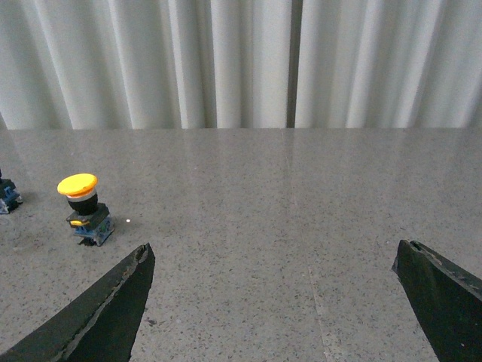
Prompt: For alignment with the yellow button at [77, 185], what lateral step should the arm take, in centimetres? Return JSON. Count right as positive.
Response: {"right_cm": -18.1}

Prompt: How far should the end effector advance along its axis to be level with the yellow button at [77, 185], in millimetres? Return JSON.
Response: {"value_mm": 195}

